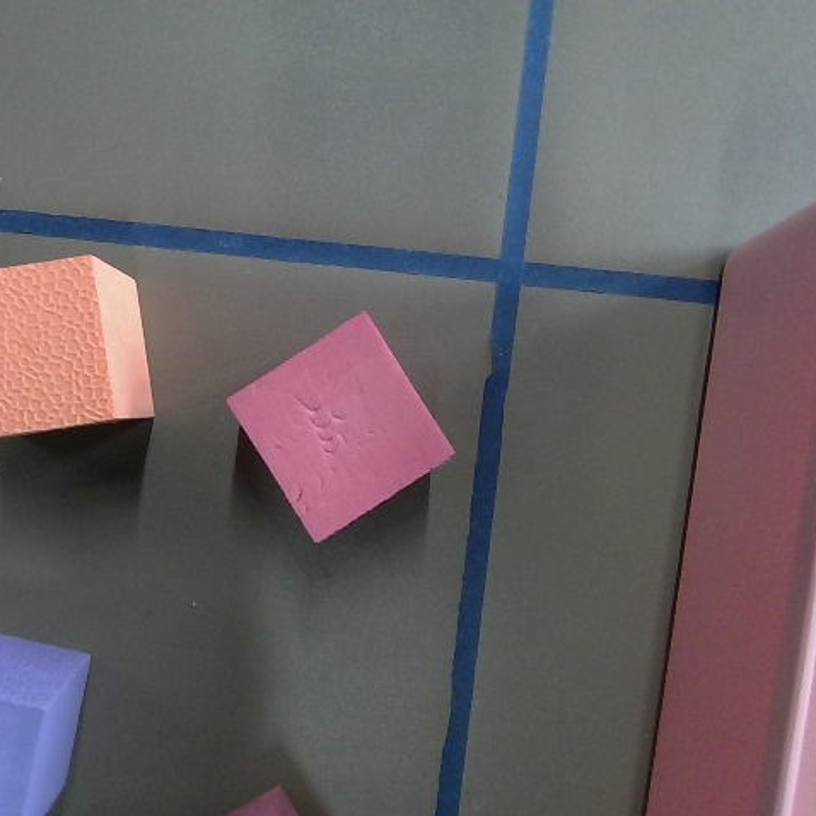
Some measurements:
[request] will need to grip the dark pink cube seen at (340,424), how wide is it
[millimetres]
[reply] 59 millimetres
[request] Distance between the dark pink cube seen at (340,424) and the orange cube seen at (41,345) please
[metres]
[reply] 0.111 metres
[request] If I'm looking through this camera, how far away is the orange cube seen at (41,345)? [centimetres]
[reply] 28.5 centimetres
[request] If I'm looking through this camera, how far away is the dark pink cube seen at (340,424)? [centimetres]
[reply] 28.3 centimetres
